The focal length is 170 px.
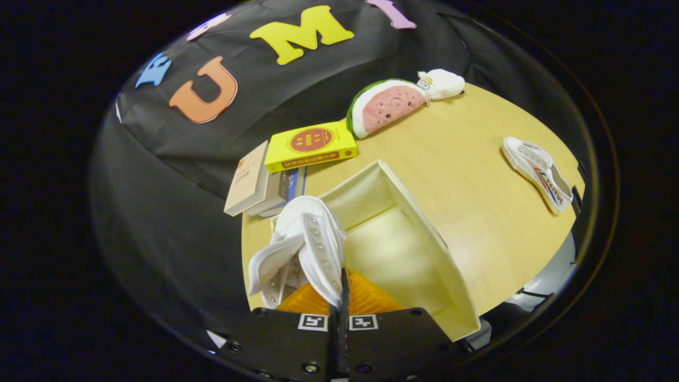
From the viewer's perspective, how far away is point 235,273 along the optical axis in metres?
0.669

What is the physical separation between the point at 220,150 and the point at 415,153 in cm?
79.8

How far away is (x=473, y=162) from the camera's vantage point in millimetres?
310

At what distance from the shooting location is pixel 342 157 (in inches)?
18.35

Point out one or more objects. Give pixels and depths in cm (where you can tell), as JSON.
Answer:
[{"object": "small white plush", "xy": [443, 83], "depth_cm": 37.3}, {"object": "storage box", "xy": [403, 234], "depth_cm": 30.2}, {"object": "yellow book", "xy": [310, 146], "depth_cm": 45.7}, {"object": "pale wooden table", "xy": [467, 174], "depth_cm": 30.4}, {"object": "watermelon-slice plush", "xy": [384, 106], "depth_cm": 41.3}, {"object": "white shoe", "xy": [305, 244]}]

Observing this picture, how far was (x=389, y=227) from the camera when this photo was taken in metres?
0.322

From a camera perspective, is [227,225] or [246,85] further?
[227,225]

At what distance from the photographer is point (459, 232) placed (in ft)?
0.828

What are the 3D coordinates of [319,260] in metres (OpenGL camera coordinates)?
(-0.018, -0.056, -0.115)

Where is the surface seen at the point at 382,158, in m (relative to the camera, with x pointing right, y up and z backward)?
(0.099, 0.106, -0.434)

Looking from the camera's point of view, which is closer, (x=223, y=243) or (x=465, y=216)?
(x=465, y=216)

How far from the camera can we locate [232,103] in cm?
48.7

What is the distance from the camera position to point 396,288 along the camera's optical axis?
244mm

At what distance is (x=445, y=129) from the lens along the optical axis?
395mm

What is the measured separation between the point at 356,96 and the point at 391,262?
1.642 feet

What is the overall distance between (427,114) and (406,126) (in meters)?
0.101

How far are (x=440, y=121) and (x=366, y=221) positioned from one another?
0.412m

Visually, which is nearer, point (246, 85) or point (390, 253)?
point (390, 253)
